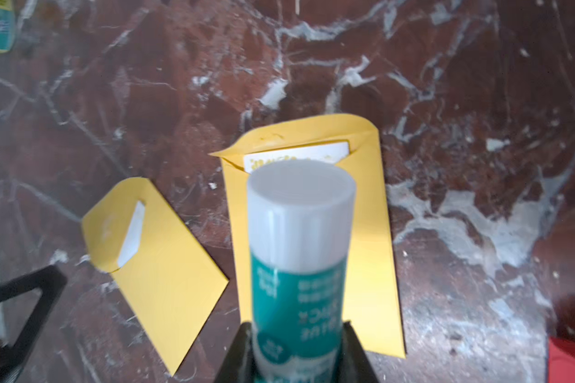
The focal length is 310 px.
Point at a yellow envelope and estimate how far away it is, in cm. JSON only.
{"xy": [170, 279], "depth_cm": 25.3}
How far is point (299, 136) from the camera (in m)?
0.17
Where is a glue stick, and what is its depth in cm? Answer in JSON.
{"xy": [292, 341], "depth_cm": 6.2}
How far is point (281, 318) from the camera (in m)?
0.06
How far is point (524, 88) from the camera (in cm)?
12.9
